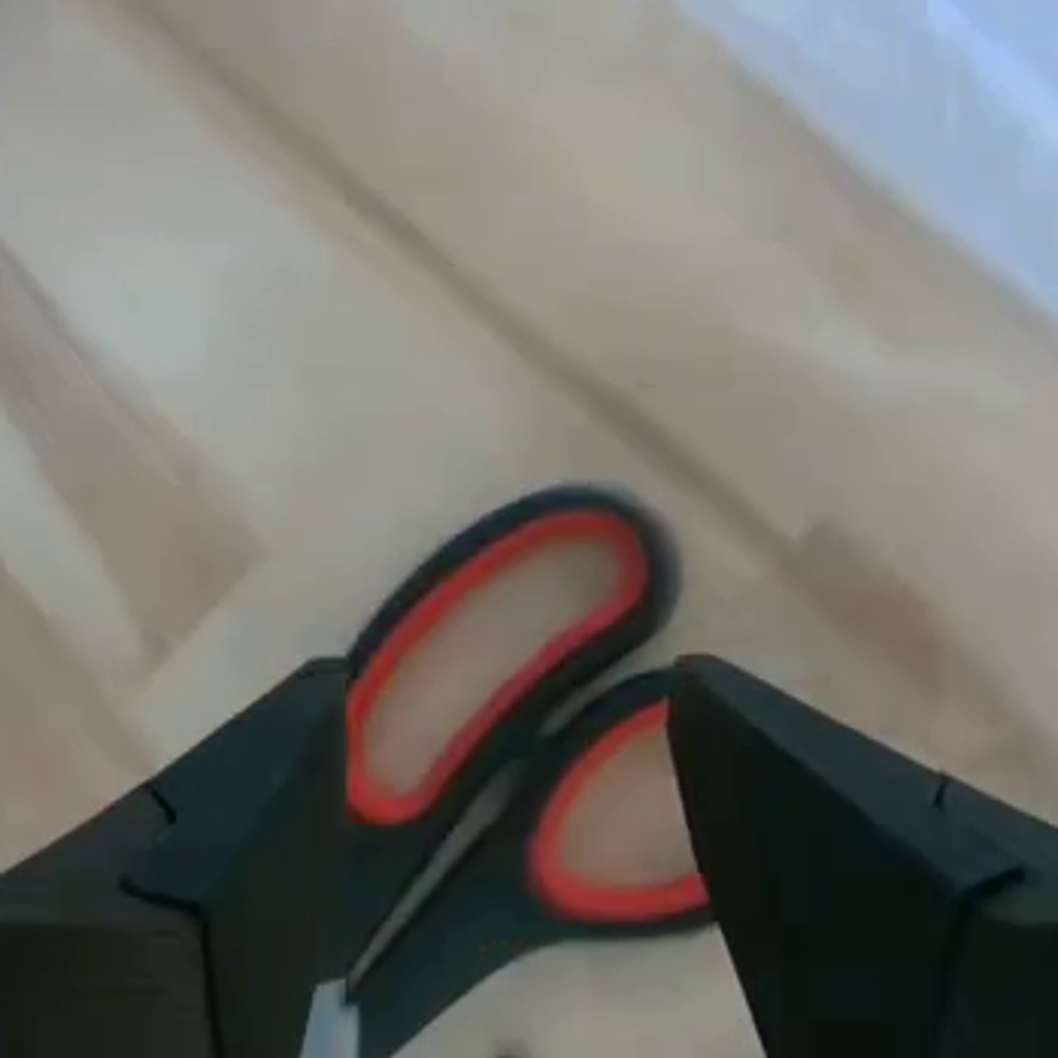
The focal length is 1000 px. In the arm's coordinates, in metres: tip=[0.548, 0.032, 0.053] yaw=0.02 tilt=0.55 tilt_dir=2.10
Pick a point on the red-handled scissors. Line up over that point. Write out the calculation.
Red-handled scissors: at (516, 713)
Spot straight below the gripper: (604, 692)
Offset right in the image ≈ -0.015 m
Offset up in the image ≈ -0.004 m
Image right, in the arm's axes = (cos(yaw), sin(yaw)) = (cos(0.02), sin(0.02)) = (1.000, 0.020)
Image up, in the arm's axes = (-sin(yaw), cos(yaw)) = (-0.020, 1.000)
Move = offset right · image right + offset up · image up = -0.015 · (1.000, 0.020) + (-0.004) · (-0.020, 1.000) = (-0.015, -0.004) m
Goal = tip + move = (0.548, 0.032) + (-0.015, -0.004) = (0.533, 0.028) m
Distance to move = √((-0.015)² + (-0.004)²) = 0.016 m
Lined up to begin with (within 0.02 m)? 0.016 < 0.02, so yes
